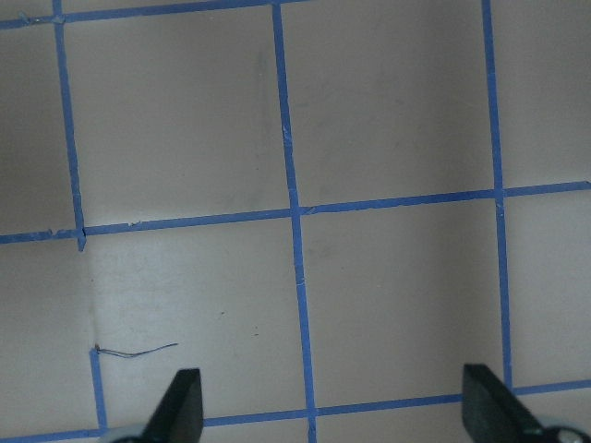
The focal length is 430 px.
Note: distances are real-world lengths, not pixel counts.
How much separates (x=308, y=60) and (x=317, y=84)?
28 mm

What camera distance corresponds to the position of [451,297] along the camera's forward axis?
50.6cm

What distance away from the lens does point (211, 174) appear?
19.32 inches

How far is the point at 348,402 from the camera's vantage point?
512mm

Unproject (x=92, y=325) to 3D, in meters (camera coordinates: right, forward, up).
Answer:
(-0.238, 0.499, -0.121)

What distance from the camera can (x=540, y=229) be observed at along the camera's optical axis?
0.503 metres

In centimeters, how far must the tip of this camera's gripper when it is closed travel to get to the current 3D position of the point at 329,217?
34.3

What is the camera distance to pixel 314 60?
1.590 feet

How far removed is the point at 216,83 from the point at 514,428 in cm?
45.3

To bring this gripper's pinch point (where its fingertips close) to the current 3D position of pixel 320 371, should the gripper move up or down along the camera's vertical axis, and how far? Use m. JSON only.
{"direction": "down", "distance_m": 0.120}

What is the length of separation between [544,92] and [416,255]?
0.237m

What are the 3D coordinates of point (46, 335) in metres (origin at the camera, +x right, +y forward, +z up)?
(-0.292, 0.499, -0.133)

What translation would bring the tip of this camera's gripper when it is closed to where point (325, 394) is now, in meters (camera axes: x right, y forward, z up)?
(0.022, 0.351, -0.148)

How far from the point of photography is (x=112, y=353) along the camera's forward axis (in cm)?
50.2

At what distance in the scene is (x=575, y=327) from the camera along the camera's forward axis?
512 mm

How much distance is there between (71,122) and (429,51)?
0.413 metres

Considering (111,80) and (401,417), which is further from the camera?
(401,417)

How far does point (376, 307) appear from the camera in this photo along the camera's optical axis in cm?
50.5

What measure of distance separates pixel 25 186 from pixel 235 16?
307mm

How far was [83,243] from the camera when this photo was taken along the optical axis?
1.614 ft

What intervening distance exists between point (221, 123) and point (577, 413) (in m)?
0.551

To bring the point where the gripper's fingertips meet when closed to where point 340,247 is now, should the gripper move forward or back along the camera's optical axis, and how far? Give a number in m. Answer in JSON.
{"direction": "forward", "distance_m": 0.339}

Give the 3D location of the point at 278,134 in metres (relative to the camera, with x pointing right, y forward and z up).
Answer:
(-0.022, 0.489, 0.100)
